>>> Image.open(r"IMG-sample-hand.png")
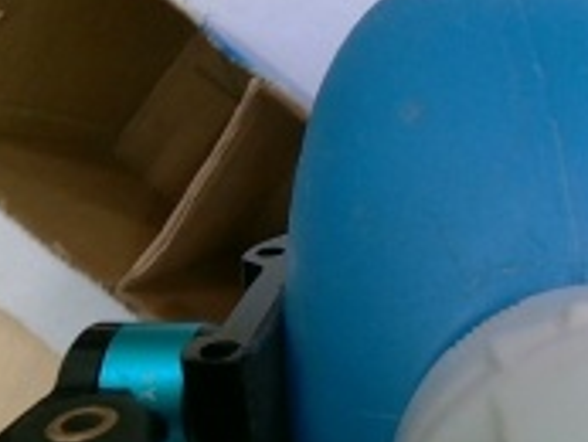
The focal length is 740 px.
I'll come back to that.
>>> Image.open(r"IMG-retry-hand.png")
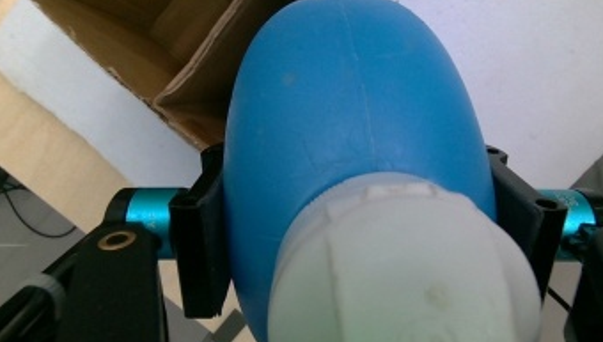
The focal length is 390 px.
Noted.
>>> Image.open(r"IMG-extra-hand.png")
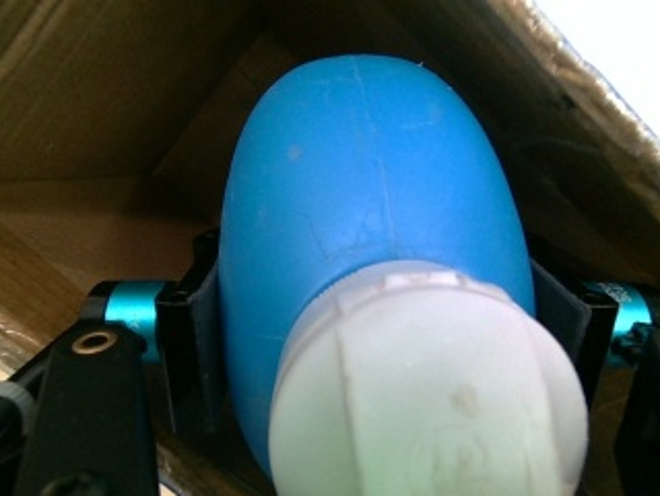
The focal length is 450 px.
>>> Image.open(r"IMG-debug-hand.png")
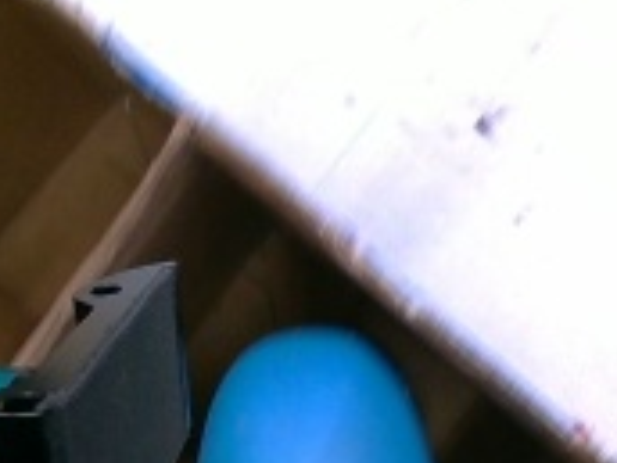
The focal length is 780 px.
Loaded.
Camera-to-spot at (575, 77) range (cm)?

about 32.8 cm

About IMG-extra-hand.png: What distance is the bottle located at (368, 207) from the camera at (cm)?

about 7.8 cm

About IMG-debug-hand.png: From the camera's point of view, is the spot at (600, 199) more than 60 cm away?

no

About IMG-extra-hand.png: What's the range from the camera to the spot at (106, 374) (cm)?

about 6.3 cm

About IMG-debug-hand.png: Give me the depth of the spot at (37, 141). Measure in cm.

about 32.2 cm

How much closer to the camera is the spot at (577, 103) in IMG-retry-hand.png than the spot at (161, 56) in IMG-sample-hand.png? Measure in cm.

10.4 cm

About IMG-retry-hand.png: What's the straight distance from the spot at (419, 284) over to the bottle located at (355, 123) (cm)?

about 3.8 cm

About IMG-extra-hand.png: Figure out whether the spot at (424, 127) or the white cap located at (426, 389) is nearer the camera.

the white cap located at (426, 389)

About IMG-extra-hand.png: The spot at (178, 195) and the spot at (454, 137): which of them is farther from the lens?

the spot at (178, 195)

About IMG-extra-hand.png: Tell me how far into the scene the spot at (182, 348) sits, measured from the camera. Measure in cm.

about 8.0 cm

